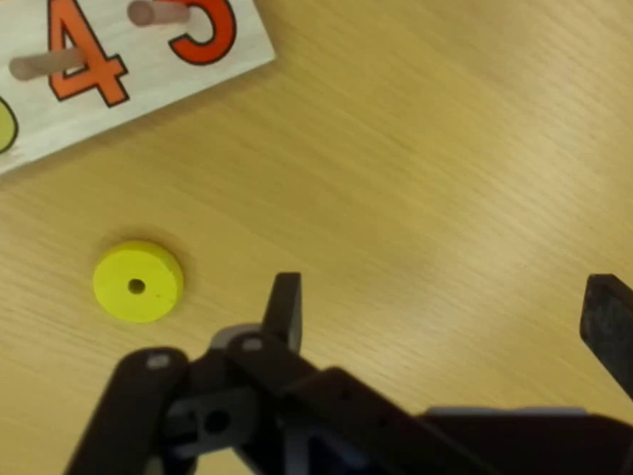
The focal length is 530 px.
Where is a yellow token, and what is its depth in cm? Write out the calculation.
Position in the image: (136, 274)
Edges: (102, 258), (174, 305)
Size in the image = sqrt((174 - 102)**2 + (305 - 258)**2) = 86 px
Physical size ~ 3.5 cm
Depth = focal length * physical size / size in the image = 530 * 3.5 / 86 = 21.6 cm
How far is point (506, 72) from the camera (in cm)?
21.5
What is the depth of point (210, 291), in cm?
23.9
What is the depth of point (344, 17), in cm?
20.3
